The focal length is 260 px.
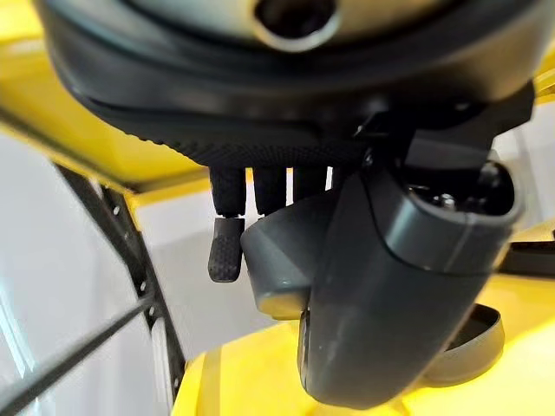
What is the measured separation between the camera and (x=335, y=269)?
0.232 feet

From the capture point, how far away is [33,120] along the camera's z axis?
0.683 ft

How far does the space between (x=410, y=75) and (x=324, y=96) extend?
0.015 m

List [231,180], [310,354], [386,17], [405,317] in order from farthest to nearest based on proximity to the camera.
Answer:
[231,180] > [310,354] > [405,317] > [386,17]

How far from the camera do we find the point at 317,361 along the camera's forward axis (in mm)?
83

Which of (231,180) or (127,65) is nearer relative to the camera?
(127,65)

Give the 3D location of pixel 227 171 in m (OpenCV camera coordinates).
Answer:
(-0.030, -0.023, 0.128)

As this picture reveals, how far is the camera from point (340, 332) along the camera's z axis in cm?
7.1

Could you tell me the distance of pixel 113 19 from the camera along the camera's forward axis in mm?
40

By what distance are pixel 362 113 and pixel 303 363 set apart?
8.4 cm

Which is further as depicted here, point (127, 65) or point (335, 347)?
point (335, 347)

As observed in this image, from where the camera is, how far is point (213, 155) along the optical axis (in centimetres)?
9.2

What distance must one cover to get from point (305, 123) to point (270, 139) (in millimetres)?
12

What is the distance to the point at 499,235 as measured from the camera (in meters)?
0.053

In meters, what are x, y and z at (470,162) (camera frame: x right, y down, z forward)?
(0.039, -0.012, 0.056)

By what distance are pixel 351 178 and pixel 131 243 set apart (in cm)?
60.8

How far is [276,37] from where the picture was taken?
0.041 meters

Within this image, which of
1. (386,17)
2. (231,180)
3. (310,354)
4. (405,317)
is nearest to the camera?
(386,17)

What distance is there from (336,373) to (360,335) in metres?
0.020

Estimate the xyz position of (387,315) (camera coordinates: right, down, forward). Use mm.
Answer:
(24, 23, 63)

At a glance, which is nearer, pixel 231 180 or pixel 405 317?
pixel 405 317

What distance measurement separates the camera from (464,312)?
62mm
